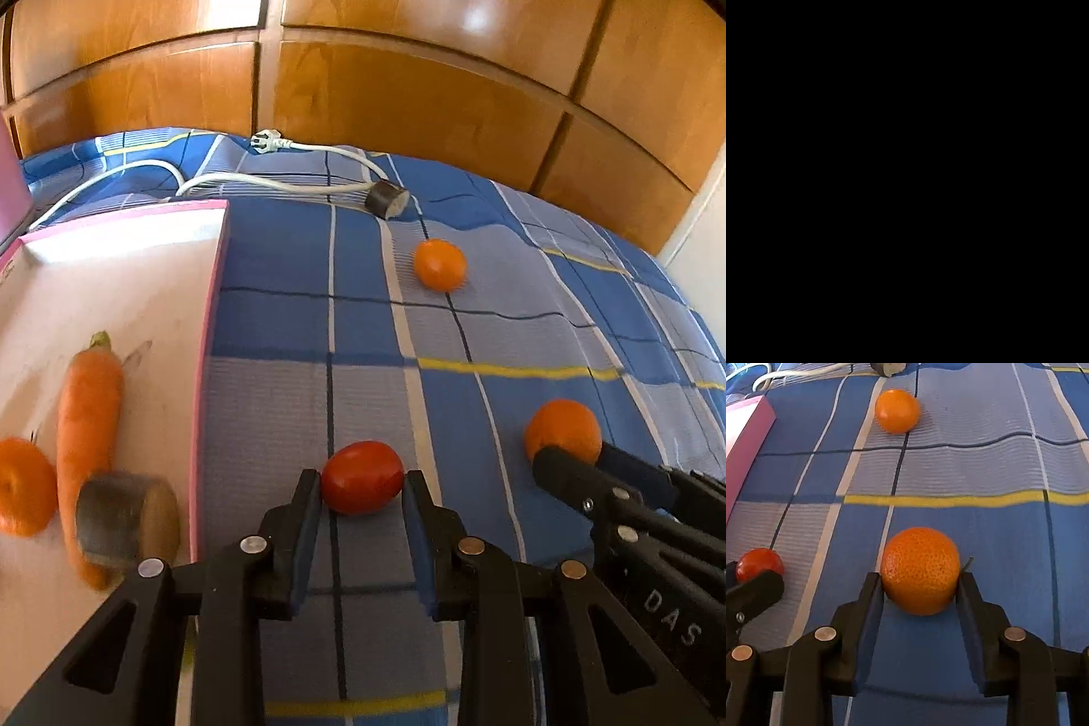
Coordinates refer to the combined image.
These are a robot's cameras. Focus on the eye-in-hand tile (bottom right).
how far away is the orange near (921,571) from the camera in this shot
10.7 cm
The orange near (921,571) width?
3.2 cm
